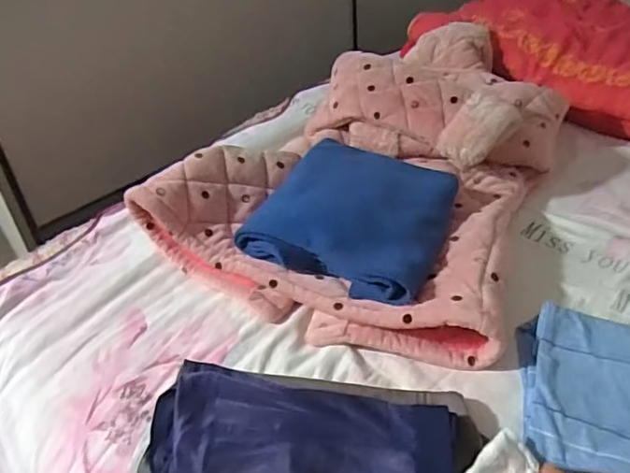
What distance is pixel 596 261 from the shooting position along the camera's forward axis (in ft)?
2.282

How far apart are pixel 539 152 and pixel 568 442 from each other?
435 millimetres

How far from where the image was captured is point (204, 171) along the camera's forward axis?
0.718m

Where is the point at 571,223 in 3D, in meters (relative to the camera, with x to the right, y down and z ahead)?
(0.333, -0.016, 0.758)

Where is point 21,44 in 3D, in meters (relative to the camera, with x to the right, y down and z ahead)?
(-0.487, -0.319, 0.968)

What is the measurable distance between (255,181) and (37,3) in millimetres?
566

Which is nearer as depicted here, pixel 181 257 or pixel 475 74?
pixel 181 257

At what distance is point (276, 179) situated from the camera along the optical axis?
29.69 inches

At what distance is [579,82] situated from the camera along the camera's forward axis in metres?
0.922

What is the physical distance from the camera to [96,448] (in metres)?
0.550

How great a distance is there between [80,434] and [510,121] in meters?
0.630

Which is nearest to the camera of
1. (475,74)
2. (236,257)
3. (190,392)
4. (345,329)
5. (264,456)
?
(264,456)

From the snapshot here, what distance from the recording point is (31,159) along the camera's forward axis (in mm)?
1026

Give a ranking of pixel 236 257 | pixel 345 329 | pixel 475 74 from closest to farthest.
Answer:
pixel 345 329 < pixel 236 257 < pixel 475 74

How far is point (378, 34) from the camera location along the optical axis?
144.4cm

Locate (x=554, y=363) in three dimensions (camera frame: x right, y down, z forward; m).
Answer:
(0.223, 0.118, 0.543)

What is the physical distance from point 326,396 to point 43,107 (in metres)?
0.801

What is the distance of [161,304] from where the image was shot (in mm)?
688

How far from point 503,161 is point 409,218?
9.48 inches

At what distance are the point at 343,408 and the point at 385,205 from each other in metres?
0.239

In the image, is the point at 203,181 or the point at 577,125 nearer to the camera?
the point at 203,181

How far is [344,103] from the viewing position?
2.728ft

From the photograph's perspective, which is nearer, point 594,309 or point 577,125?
point 594,309
